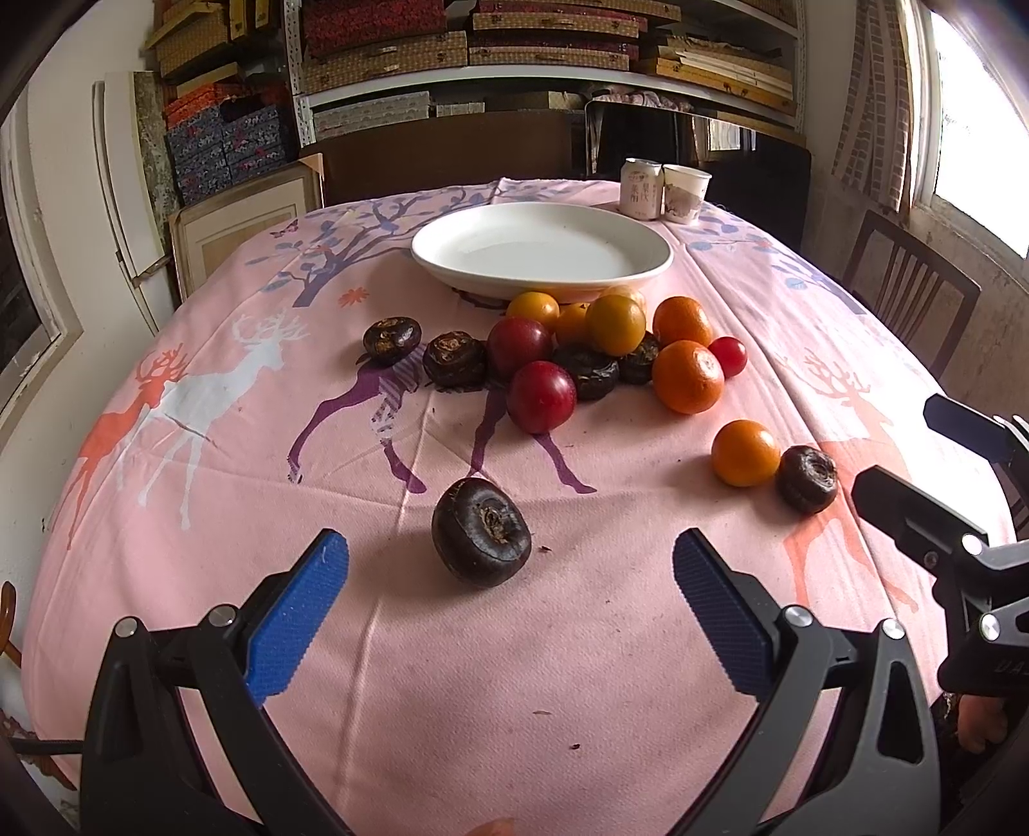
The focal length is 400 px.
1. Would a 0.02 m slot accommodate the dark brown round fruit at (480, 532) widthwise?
No.
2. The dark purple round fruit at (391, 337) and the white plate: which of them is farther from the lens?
The white plate.
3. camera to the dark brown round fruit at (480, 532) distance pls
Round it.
0.15 m.
